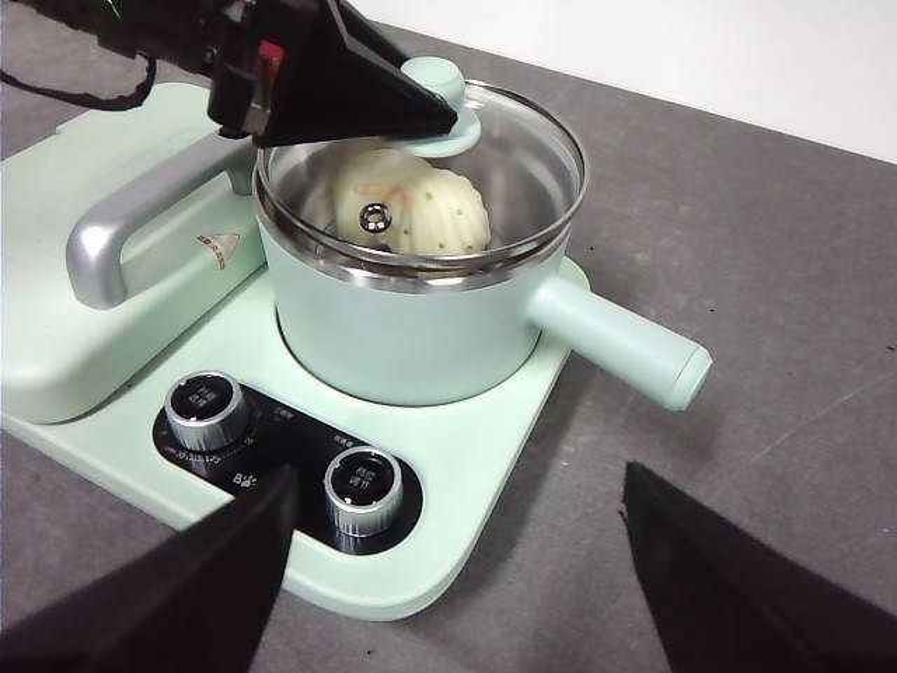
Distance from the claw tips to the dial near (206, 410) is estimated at 7.8 in.
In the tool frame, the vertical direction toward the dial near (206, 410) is down.
